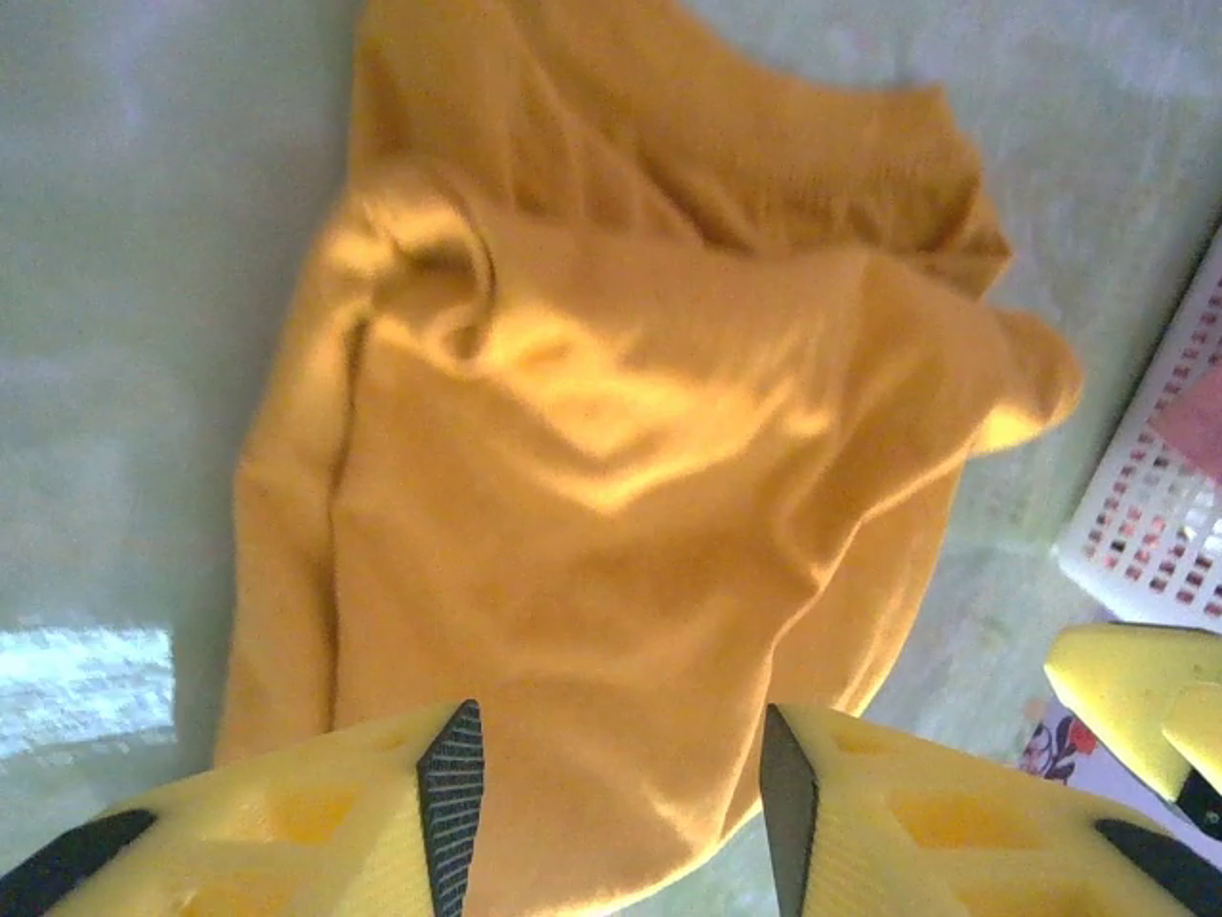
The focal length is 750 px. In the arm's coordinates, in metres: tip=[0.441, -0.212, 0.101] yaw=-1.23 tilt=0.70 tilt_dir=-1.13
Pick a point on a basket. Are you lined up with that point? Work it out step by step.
Basket: at (1169, 522)
Where the gripper would land if lowered straight down: (402, 500)
Gap right in the picture ≈ 0.423 m
Gap up in the picture ≈ -0.144 m
Picture right, in the arm's axes = (cos(yaw), sin(yaw)) = (cos(-1.23), sin(-1.23)) = (0.334, -0.942)
Picture up, in the arm's axes = (-sin(yaw), cos(yaw)) = (0.942, 0.334)
Move = gap right × picture right + gap up × picture up = 0.423 × (0.334, -0.942) + (-0.144) × (0.942, 0.334) = (0.006, -0.447) m
Goal = tip + move = (0.441, -0.212) + (0.006, -0.447) = (0.447, -0.659) m
Length of the move = √(0.006² + (-0.447)²) = 0.447 m
Lined up (within 0.02 m)? 0.447 ≥ 0.02, so no
